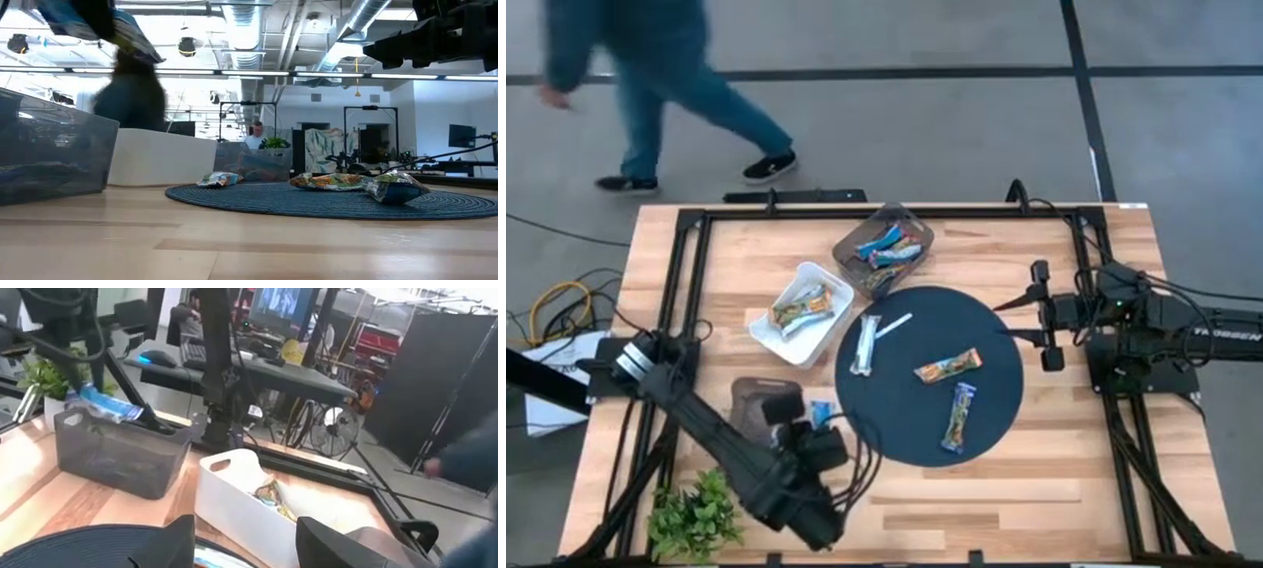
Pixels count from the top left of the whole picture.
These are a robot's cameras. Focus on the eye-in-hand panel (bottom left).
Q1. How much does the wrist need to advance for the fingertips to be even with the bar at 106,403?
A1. ~0.339 m

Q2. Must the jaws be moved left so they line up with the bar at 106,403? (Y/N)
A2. Y

